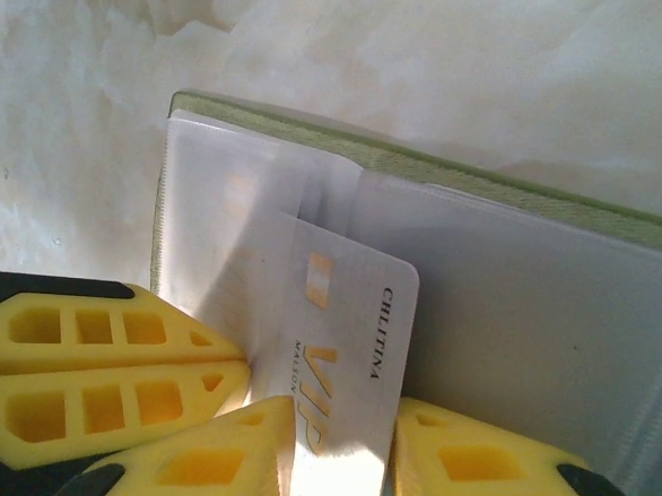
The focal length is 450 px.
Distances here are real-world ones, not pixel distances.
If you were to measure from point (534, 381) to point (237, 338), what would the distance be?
0.078 metres

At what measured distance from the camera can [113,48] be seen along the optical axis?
15.7cm

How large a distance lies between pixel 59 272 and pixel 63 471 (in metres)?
0.148

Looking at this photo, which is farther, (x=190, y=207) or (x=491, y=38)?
(x=190, y=207)

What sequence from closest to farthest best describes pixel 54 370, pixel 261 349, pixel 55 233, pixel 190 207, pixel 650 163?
pixel 650 163 < pixel 54 370 < pixel 261 349 < pixel 190 207 < pixel 55 233

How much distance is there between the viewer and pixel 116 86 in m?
0.158

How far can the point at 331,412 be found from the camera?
0.098 metres

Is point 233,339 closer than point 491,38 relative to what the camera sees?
No

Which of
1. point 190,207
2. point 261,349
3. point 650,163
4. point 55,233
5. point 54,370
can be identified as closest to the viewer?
point 650,163

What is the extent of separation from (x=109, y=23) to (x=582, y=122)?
15.7cm

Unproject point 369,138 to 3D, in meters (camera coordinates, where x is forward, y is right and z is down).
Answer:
(0.102, 0.009, -0.025)

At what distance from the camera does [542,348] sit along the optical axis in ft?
0.279

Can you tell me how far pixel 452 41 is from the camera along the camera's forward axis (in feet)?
0.291

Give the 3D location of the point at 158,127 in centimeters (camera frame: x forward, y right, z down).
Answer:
(14.8, -5.7, -4.0)

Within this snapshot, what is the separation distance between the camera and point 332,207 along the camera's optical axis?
0.109 m

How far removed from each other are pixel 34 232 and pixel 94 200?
0.060 m

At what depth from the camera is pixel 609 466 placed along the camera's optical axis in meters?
0.080

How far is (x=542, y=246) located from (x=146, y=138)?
12.9 centimetres

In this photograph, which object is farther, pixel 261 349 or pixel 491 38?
pixel 261 349

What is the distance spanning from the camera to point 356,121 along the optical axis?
10.4 centimetres

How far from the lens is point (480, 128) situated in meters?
0.088

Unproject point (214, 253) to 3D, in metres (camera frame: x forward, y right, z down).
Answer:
(0.133, -0.035, 0.002)

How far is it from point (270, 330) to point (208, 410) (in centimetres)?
2.4
